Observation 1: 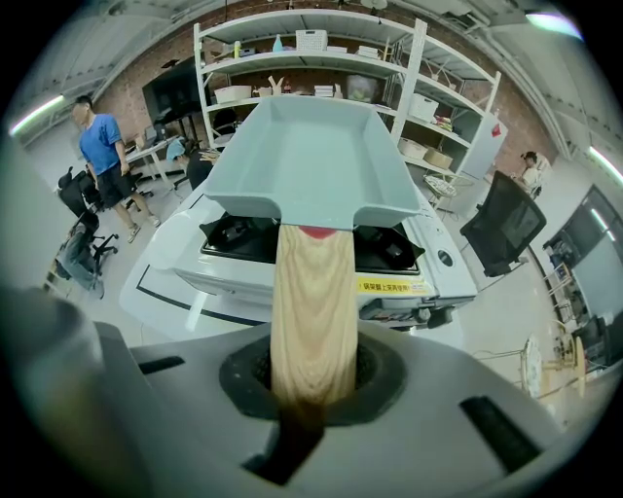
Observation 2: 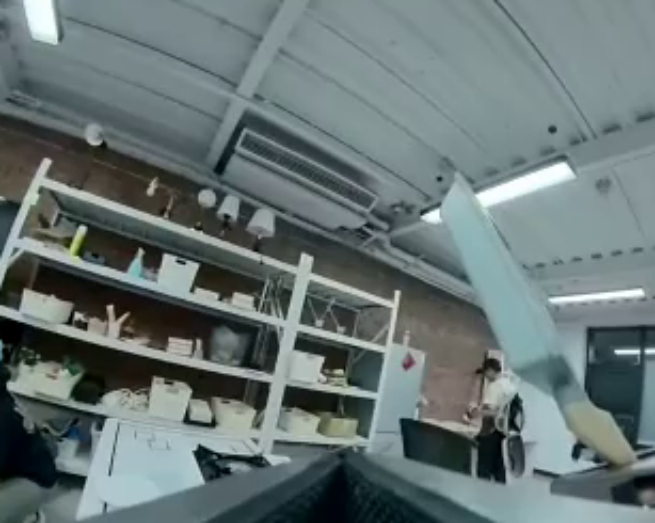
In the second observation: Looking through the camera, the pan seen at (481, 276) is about nine inches away.
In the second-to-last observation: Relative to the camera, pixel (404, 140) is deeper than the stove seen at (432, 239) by forty-six inches.
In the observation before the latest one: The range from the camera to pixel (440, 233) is six inches.
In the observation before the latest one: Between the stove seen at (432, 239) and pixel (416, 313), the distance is four inches.
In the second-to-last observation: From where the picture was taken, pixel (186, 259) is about five inches away.
